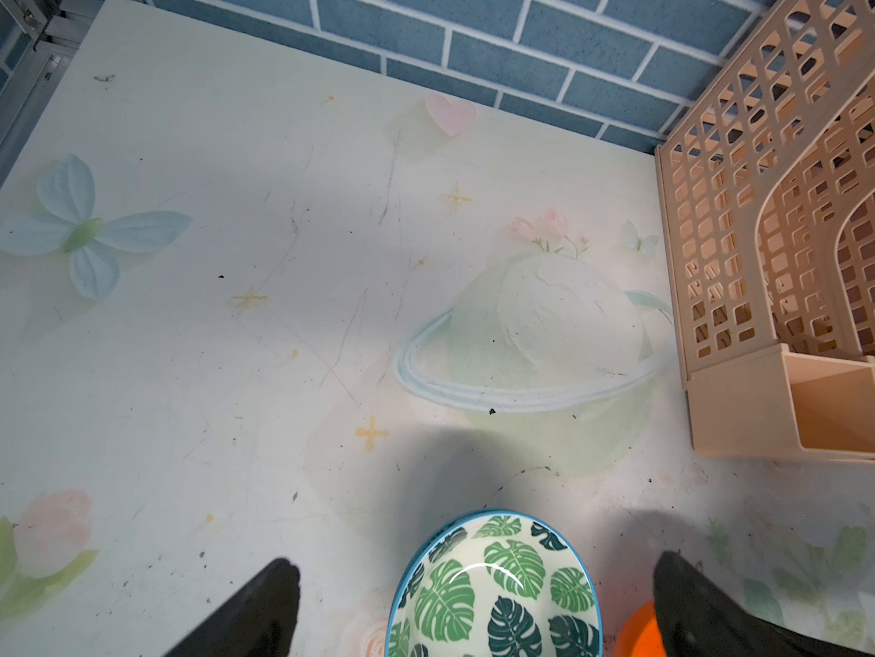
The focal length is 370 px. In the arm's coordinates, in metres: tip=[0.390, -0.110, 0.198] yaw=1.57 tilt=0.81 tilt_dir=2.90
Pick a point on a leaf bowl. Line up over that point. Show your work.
Leaf bowl: pixel (494, 594)
Going straight down, the gripper lands at: (413, 503)
Gap right in the picture ≈ 0.054 m
Gap up in the picture ≈ -0.051 m
Picture right, in the arm's axes = (cos(yaw), sin(yaw)) = (cos(1.57), sin(1.57)) = (0.001, 1.000)
Picture up, in the arm's axes = (-sin(yaw), cos(yaw)) = (-1.000, 0.001)
Move = gap right · picture right + gap up · picture up = 0.054 · (0.001, 1.000) + (-0.051) · (-1.000, 0.001) = (0.051, 0.054) m
New position = tip + move = (0.390, -0.110) + (0.051, 0.054) = (0.441, -0.056) m
Distance to move = √(0.051² + 0.054²) = 0.074 m
Lined up before moving (within 0.02 m)? 0.074 ≥ 0.02, so no
